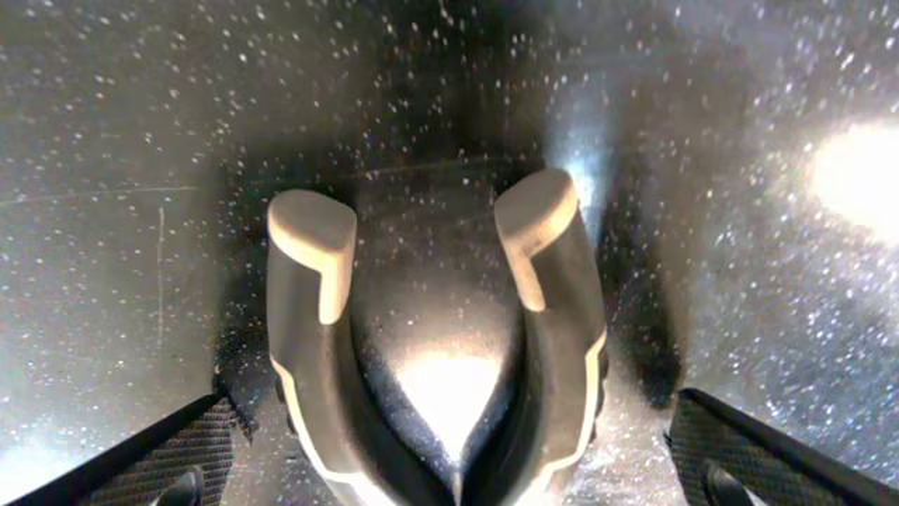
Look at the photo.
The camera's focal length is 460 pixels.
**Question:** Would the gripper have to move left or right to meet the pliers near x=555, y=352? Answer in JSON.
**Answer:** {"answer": "right"}

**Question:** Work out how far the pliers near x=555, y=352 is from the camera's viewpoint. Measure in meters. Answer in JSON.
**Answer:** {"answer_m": 0.072}

